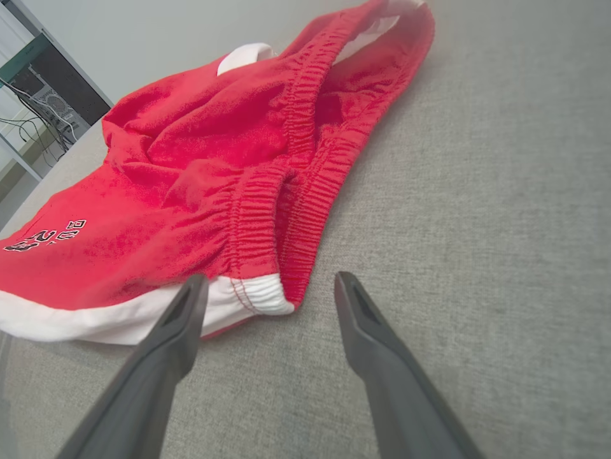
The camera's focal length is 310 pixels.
Question: Is the spot at pixel x=96, y=82 set back farther from the camera than the spot at pixel x=412, y=266? Answer in JSON.
Answer: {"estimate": true}

Question: Is the distance from the camera to the spot at pixel x=580, y=400 greater than the distance to the spot at pixel x=327, y=259? Answer in JSON.
Answer: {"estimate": false}

Question: How far into the scene is the spot at pixel x=19, y=305, counting from the camera? (in inches) Answer in JSON.
Answer: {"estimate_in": 6.1}

Question: I want to know how far the spot at pixel x=73, y=220 is from the camera. (in inches) Answer in JSON.
Answer: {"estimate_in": 9.4}

